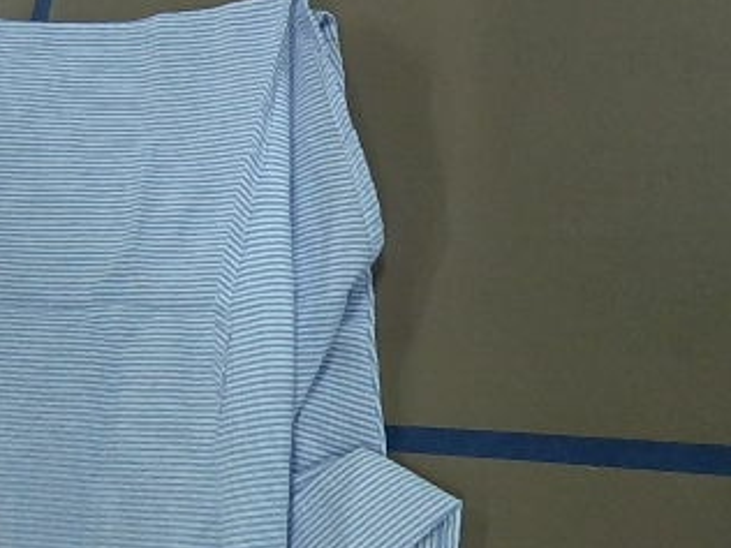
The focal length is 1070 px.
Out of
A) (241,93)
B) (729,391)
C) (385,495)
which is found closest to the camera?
(729,391)

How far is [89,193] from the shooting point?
476 mm

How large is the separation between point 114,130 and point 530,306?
210 millimetres

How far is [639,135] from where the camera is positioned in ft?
1.28

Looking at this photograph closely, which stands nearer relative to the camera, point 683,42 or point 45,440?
point 683,42

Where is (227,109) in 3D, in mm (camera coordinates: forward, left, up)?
(462, 59, 71)

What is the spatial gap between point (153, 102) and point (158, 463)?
0.16 m

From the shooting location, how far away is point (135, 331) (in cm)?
44.2

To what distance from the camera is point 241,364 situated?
41.7 cm

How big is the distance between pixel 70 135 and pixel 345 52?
135 millimetres

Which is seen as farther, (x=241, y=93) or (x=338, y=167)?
(x=241, y=93)

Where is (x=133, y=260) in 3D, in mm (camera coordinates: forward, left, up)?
(456, 98, 6)

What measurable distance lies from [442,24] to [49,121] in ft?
0.62

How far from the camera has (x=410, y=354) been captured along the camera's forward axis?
0.40 metres

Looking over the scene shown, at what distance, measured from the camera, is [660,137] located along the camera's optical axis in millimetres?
388

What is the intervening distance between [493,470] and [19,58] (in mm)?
305

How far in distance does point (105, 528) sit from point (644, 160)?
0.812 feet

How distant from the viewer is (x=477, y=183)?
0.41m

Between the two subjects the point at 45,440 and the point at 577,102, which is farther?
the point at 45,440

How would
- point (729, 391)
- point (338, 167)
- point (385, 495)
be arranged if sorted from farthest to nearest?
point (338, 167) → point (385, 495) → point (729, 391)

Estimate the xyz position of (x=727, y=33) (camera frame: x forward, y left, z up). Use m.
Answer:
(0.389, -0.133, 0.089)

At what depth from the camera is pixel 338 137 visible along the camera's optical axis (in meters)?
0.43

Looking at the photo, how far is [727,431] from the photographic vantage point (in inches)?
13.81
